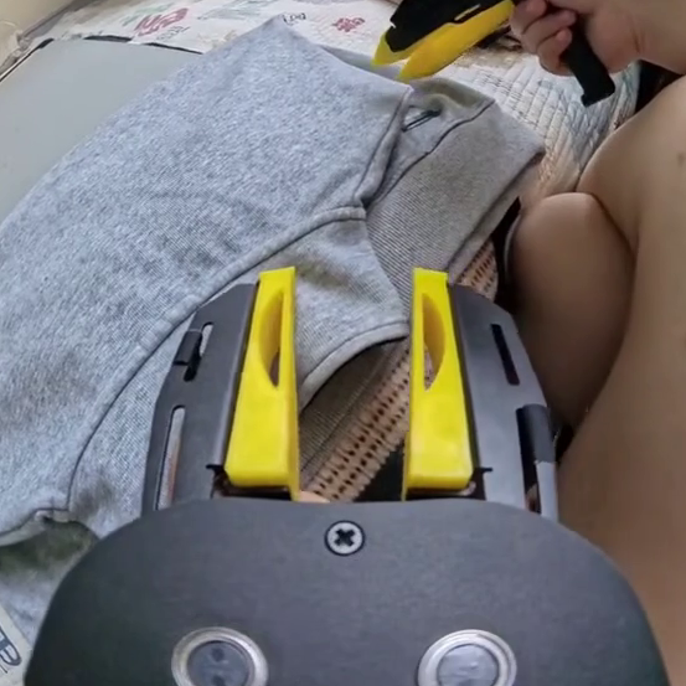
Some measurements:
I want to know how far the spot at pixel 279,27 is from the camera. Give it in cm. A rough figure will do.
35 cm
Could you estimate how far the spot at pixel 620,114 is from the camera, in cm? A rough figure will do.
36 cm
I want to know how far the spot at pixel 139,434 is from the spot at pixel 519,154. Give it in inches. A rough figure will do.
14 in
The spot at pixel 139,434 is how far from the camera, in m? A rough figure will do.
0.17 m
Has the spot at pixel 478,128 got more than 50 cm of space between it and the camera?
no
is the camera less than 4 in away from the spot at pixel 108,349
no
